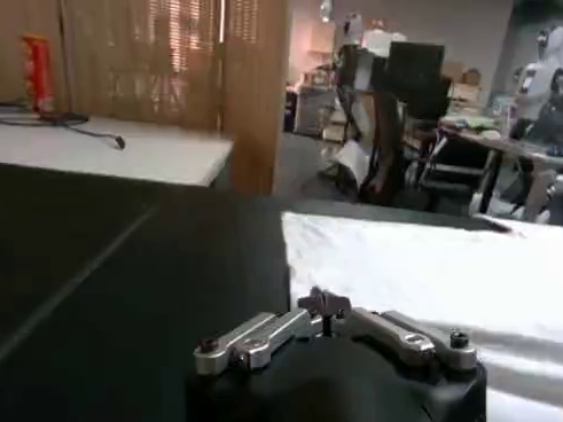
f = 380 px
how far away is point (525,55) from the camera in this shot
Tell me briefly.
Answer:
Approximately 6847 mm.
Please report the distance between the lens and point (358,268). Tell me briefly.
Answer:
Depth: 422 mm.
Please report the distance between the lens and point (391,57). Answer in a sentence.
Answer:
The camera is 2238 mm from point (391,57).
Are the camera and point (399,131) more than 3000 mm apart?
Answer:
No
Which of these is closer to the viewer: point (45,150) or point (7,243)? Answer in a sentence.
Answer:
Point (7,243) is closer to the camera.
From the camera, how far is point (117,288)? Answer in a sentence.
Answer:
It's 350 mm away.
